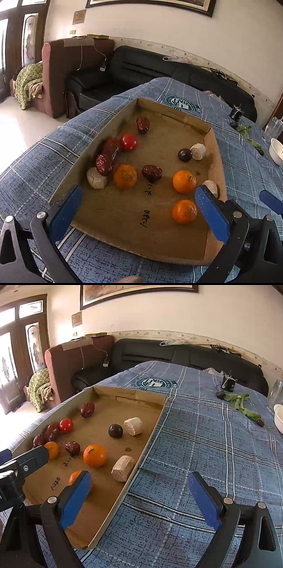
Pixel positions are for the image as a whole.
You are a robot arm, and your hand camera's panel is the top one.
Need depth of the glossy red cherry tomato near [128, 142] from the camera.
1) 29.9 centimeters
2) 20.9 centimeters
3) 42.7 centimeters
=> 2)
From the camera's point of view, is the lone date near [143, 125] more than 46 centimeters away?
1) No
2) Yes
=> 1)
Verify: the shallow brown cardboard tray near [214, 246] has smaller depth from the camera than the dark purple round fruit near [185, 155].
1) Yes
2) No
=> 1)
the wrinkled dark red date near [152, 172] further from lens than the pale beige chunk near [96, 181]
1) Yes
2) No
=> 1)
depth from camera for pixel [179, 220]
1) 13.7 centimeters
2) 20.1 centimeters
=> 1)
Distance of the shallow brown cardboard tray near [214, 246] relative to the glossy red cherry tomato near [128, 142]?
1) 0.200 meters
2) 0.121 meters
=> 1)
